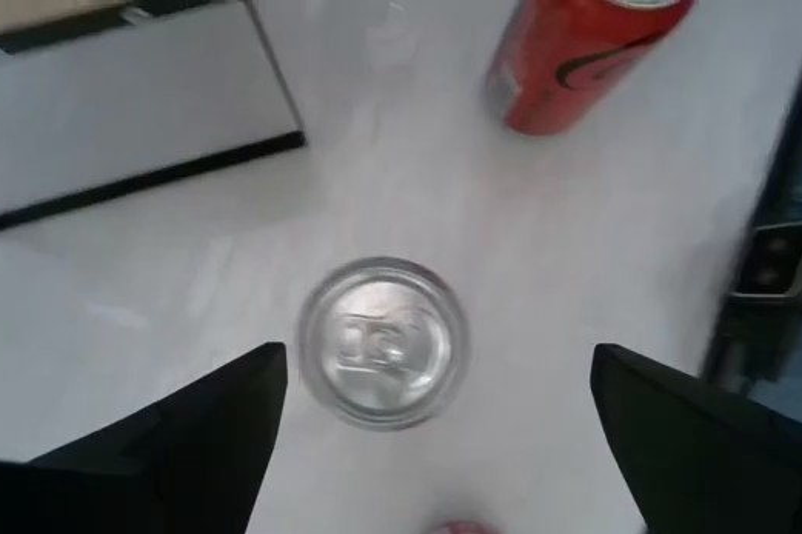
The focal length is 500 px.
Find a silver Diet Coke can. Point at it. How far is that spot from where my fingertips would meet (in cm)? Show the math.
Where the fingertips would meet: pixel (423, 369), depth: about 11.0 cm
Silver Diet Coke can: pixel (384, 340), depth: about 17.1 cm
Ahead = object depth - fingertip depth = 17.1 - 11.0 = 6.1 cm
Right of the fingertips: about -0.8 cm
Down from the fingertips: about 0.1 cm
Straight-line distance = sqrt(ahead^2 + right^2 + down^2) = sqrt(6.1^2 + (-0.8)^2 + 0.1^2) = 6.2 cm
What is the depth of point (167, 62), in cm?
30.2
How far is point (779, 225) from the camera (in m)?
0.293
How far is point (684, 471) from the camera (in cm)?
7.4
